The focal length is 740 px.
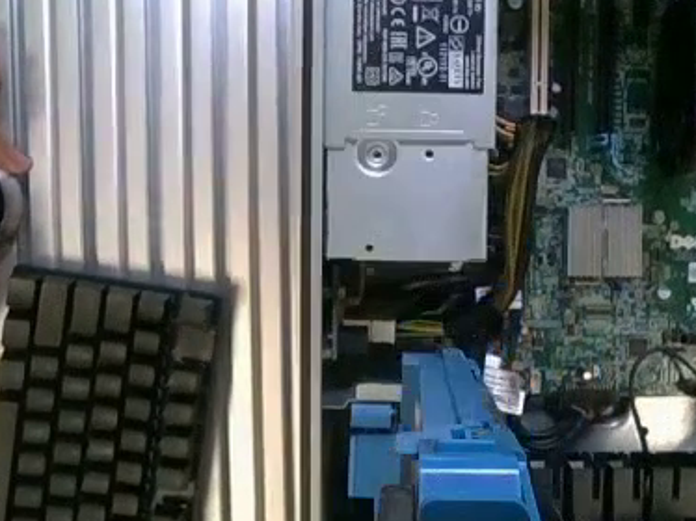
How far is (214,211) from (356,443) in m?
0.214

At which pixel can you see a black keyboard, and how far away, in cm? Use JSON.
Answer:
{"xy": [93, 462], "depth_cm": 44.1}

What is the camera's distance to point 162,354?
435mm

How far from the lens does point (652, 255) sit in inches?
16.75

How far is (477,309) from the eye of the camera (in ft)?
1.193

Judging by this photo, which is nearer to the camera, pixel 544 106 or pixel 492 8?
pixel 492 8

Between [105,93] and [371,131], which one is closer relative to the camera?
[371,131]

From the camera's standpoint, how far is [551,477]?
0.354m

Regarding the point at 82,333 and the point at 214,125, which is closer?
the point at 82,333

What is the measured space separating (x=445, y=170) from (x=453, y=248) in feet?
0.100

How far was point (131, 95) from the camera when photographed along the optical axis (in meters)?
0.466

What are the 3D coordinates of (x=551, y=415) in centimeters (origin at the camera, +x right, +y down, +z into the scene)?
(12.5, 9.6, 43.9)

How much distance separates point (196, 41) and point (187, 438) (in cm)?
24.0

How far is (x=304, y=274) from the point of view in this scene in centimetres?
28.6

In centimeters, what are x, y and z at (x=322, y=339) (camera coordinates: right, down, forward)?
(-0.9, 3.1, 28.9)

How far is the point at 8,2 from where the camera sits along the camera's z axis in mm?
469

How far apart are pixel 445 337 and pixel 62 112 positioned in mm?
278

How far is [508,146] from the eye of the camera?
0.398 metres
